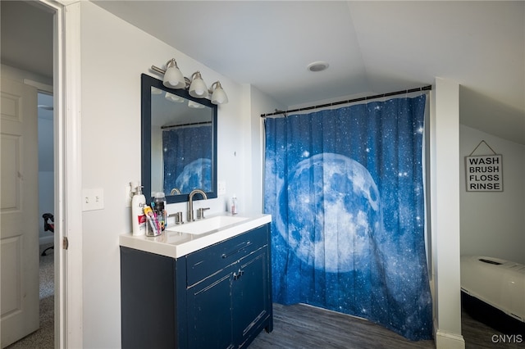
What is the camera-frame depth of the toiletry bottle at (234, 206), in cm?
212.9
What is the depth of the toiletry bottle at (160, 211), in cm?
146.2
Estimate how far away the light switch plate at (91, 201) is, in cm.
124.7
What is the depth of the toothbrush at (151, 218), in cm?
135.5
